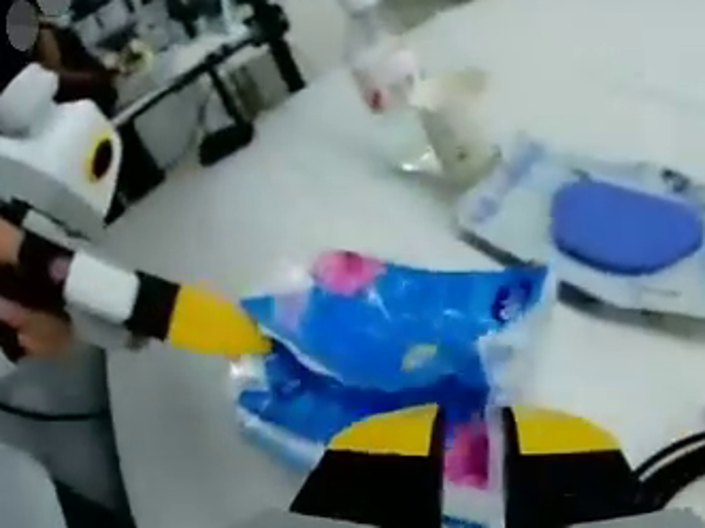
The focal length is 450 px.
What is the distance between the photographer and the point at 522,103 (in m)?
0.417

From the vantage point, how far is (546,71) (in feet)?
1.479

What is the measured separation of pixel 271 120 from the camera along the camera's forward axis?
26.79 inches

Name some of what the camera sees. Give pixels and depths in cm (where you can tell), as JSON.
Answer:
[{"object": "water bottle", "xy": [380, 77]}, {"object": "paper cup", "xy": [452, 122], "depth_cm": 30.8}, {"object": "blue lid", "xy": [627, 228], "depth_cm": 23.9}]

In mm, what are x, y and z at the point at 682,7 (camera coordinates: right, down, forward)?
(466, -372, 445)

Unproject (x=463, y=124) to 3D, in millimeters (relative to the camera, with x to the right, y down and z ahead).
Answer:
(78, -101, 308)

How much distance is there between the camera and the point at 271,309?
0.205 meters

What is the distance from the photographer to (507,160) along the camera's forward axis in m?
0.318

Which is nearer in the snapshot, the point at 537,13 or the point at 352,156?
the point at 352,156

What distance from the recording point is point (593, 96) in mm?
375

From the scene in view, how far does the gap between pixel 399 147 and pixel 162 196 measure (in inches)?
16.75

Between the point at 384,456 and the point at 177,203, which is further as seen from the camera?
the point at 177,203

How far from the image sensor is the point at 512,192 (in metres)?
0.310

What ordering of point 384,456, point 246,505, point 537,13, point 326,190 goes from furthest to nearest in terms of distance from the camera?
point 537,13 → point 326,190 → point 246,505 → point 384,456

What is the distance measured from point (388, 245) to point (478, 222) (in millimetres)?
75

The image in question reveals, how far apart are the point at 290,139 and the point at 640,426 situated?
1.740 feet

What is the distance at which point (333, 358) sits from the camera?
0.186 m

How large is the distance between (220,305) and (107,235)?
0.582 metres
